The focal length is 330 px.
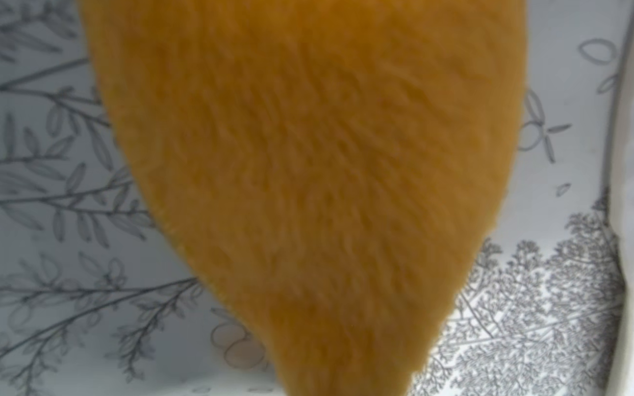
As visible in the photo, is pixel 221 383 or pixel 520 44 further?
pixel 221 383

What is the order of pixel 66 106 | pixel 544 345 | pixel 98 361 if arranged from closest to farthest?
1. pixel 66 106
2. pixel 98 361
3. pixel 544 345

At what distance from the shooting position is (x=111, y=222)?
0.069 metres

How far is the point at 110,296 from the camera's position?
0.076m

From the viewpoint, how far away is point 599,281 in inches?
3.79

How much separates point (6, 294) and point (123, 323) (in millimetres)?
23

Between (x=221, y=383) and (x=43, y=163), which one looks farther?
(x=221, y=383)

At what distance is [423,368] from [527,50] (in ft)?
0.282

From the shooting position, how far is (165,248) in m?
0.073

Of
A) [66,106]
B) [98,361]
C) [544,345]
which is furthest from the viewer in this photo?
[544,345]

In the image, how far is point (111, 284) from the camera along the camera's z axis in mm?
75

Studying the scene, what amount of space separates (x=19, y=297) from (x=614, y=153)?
137 millimetres

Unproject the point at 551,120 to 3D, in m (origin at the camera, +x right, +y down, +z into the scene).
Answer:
(0.053, -0.016, 0.072)

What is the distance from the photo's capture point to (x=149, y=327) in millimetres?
81

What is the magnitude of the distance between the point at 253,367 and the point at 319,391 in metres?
0.025

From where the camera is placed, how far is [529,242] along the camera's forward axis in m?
0.086

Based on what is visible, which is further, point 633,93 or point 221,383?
point 221,383

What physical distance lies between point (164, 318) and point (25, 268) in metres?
0.029

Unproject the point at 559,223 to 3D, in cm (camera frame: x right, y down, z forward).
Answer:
(6.5, 0.6, 8.5)

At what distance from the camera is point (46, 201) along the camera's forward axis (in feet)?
0.215

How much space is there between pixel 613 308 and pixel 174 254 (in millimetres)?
132

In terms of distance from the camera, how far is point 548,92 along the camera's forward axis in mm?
70

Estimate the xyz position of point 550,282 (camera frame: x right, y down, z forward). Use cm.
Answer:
(6.8, 2.3, 9.4)
